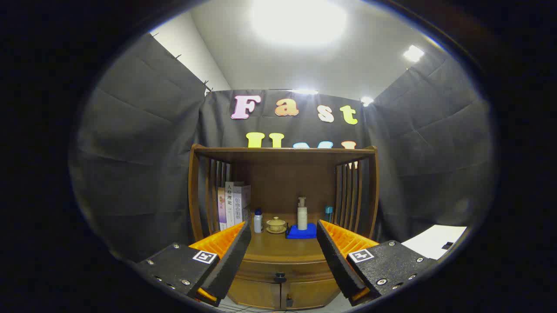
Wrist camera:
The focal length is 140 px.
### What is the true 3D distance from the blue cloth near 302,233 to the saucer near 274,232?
Approx. 11.8 centimeters

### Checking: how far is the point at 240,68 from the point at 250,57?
Approx. 39.1 centimeters

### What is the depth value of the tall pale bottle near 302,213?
Approx. 57.3 centimeters

